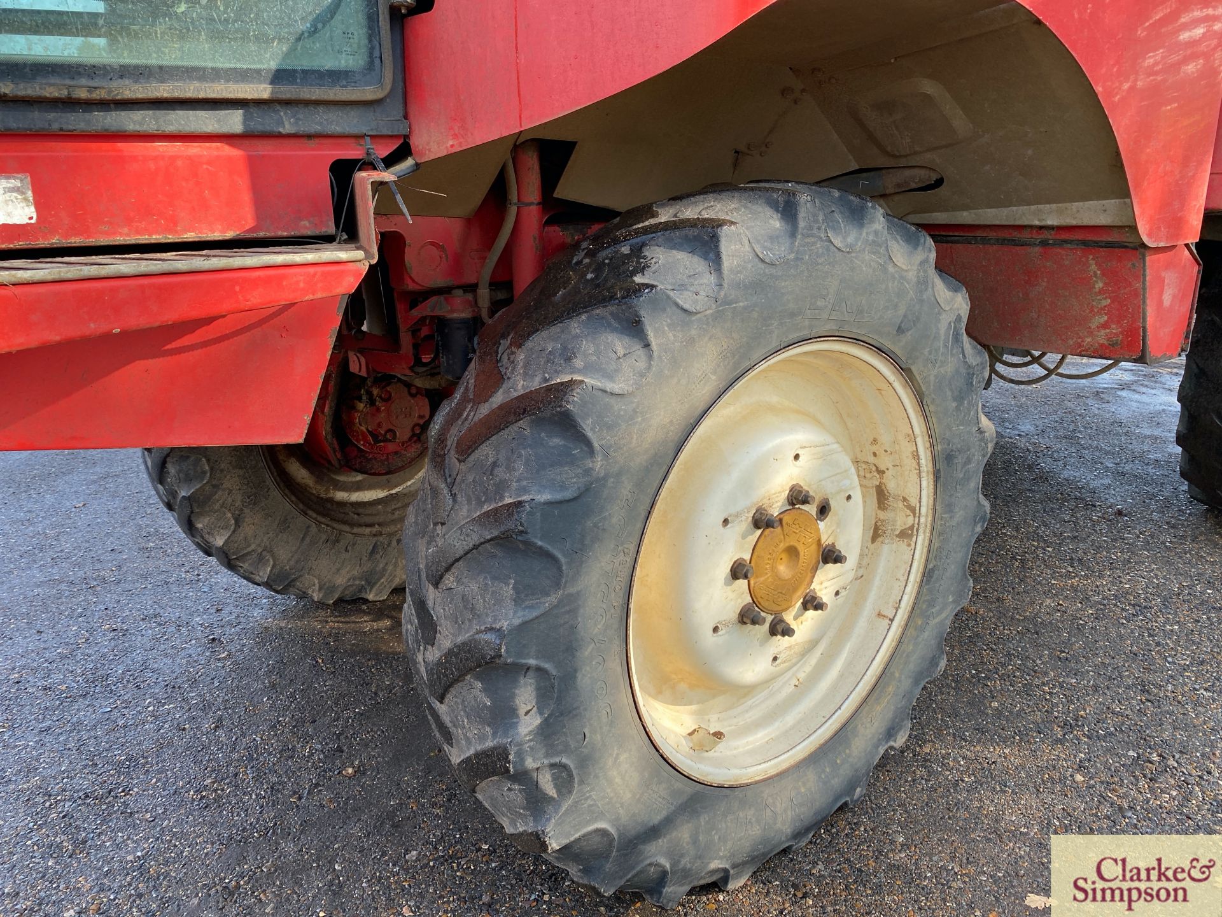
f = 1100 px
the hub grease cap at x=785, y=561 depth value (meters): 2.23
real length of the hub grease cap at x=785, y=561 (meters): 0.22
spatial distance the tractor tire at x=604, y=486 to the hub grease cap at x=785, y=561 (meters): 0.60
